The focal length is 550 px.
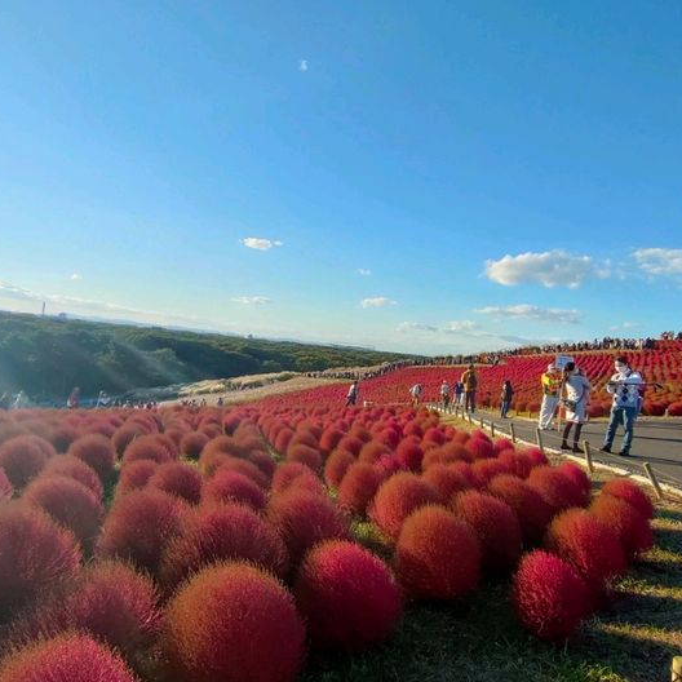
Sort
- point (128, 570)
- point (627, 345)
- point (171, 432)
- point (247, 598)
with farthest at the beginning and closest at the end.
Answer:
point (627, 345) → point (171, 432) → point (128, 570) → point (247, 598)

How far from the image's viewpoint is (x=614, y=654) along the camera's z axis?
4.16 m

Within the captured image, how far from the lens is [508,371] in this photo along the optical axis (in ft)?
131

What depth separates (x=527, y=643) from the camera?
4290 millimetres

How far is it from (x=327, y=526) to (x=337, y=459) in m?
4.22

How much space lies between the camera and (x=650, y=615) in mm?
4788

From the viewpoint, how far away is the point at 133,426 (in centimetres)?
1372

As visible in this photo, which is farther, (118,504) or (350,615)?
(118,504)

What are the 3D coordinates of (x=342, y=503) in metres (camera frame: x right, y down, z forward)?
(0.03, 2.21, 7.45)

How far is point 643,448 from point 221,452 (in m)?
9.19

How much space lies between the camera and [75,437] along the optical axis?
40.2 feet

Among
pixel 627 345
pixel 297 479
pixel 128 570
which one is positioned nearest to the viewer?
pixel 128 570

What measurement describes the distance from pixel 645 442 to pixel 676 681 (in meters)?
11.3

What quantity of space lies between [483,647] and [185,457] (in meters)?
9.04

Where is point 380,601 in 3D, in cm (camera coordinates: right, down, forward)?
(28, 186, 388)

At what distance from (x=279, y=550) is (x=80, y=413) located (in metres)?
16.6

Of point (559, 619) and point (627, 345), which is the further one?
point (627, 345)

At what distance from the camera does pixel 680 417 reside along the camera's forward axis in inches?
758

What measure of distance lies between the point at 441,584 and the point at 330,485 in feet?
13.9

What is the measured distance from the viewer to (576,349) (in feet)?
174

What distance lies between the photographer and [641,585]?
5.43 m

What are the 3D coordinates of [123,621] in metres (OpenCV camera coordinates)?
(-1.27, 1.65, 3.26)

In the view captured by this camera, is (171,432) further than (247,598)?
Yes
